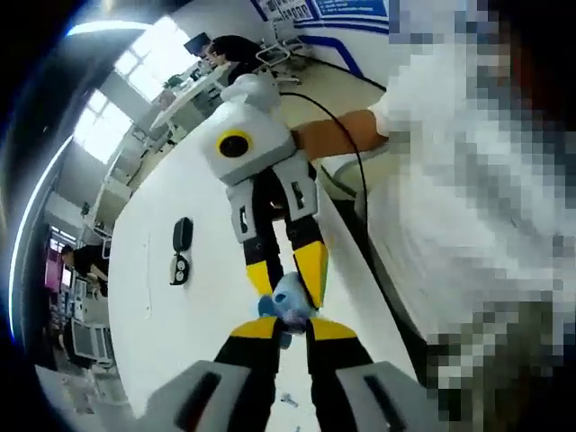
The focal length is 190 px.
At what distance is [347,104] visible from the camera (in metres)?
1.44

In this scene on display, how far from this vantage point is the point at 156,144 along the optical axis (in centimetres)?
213.4

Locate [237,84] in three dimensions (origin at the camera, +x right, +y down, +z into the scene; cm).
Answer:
(-4.5, -11.8, 11.8)

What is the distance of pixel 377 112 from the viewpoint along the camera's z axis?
0.917ft

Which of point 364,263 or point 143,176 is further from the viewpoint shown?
point 143,176

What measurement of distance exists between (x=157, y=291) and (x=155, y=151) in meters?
2.72

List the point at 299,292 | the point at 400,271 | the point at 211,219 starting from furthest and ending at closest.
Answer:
the point at 211,219, the point at 400,271, the point at 299,292

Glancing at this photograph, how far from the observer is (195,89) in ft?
4.62

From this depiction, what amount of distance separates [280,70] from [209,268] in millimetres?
2777

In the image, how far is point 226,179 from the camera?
0.16 metres

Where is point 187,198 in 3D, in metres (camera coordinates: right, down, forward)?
(-0.310, -0.088, 0.497)

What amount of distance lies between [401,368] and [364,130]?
0.39 m

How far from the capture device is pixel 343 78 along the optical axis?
5.400ft

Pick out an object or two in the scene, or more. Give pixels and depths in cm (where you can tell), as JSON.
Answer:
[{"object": "black cable", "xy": [354, 146]}, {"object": "small earbud", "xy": [286, 340]}, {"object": "blue case", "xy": [288, 299], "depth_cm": 12.2}]

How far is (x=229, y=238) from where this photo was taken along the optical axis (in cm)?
37.5

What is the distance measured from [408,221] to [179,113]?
3055 millimetres

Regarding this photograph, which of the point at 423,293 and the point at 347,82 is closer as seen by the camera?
the point at 423,293

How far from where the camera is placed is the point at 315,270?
131 mm
